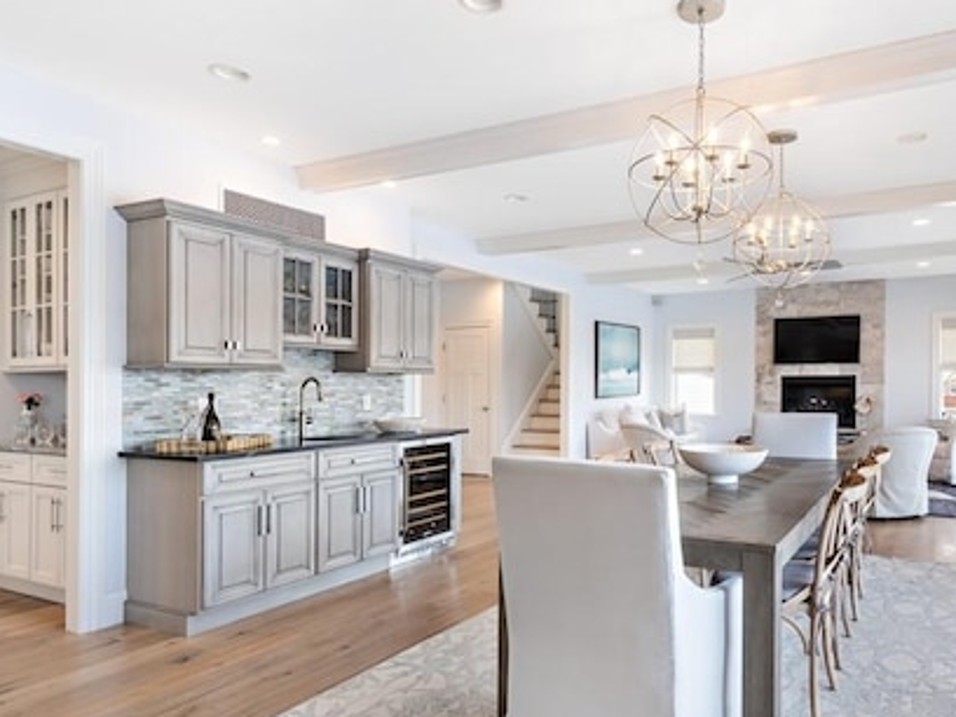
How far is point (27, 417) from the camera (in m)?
4.543
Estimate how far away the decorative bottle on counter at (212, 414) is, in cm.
418.4
